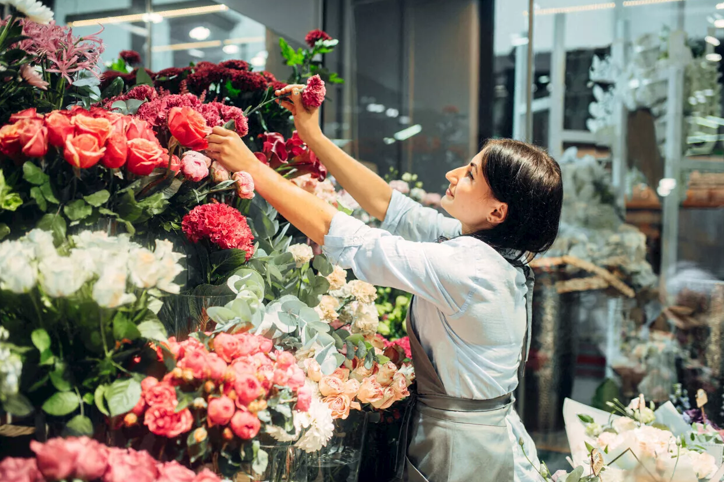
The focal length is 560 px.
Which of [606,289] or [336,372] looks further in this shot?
[606,289]

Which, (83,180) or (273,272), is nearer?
(83,180)

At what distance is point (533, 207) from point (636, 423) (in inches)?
33.0

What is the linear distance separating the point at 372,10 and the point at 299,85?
4.66 ft

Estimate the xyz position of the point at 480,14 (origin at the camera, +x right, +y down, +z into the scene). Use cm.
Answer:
(54, -103, 254)

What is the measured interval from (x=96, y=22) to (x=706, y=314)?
8.58ft

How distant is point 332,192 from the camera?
1.69m

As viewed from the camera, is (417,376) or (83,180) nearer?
(83,180)

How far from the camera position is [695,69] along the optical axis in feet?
7.98

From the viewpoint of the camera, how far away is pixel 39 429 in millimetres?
846

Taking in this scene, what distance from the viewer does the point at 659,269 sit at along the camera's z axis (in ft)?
8.19

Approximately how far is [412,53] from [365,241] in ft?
5.42

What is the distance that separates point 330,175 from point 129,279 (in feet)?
4.77

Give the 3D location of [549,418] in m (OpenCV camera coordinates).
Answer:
(0.88, 0.84, 2.64)

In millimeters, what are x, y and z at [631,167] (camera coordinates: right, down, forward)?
(1210, -332, 2517)

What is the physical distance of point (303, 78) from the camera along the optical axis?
1.69 m

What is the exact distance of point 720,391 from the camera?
2.39m

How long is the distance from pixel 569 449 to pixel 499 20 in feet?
6.66

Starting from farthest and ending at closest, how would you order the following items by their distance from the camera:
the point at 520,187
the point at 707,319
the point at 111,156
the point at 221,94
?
the point at 707,319 > the point at 221,94 > the point at 520,187 > the point at 111,156

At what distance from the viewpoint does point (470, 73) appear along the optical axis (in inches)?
101

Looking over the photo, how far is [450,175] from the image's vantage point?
56.2 inches

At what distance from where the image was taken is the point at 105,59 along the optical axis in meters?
1.81

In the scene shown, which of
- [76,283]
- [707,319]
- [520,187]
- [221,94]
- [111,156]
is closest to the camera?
[76,283]
